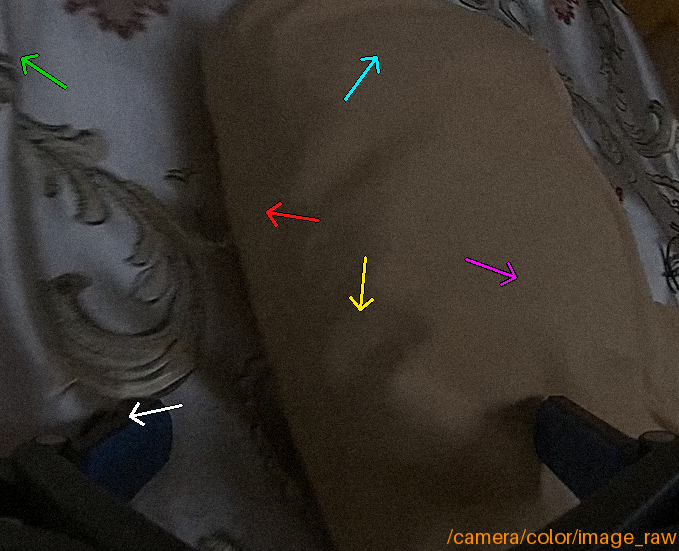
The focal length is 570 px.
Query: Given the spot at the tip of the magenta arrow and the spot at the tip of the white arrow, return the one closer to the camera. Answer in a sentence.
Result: For the spot at the tip of the magenta arrow versus the spot at the tip of the white arrow, closer to the camera is the spot at the tip of the white arrow.
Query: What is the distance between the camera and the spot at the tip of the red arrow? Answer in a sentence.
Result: The spot at the tip of the red arrow sits 16.6 centimetres from the camera.
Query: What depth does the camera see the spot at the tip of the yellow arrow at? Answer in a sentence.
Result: Measured from the camera, the spot at the tip of the yellow arrow is 14.5 centimetres away.
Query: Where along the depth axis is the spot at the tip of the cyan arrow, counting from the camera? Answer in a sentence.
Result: The spot at the tip of the cyan arrow has a depth from the camera of 17.8 centimetres.
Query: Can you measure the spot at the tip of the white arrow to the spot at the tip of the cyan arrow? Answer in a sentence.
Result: The spot at the tip of the white arrow and the spot at the tip of the cyan arrow sit about 13.3 centimetres from each other.
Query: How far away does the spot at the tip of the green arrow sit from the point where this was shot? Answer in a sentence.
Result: The spot at the tip of the green arrow sits 16.4 centimetres from the camera.
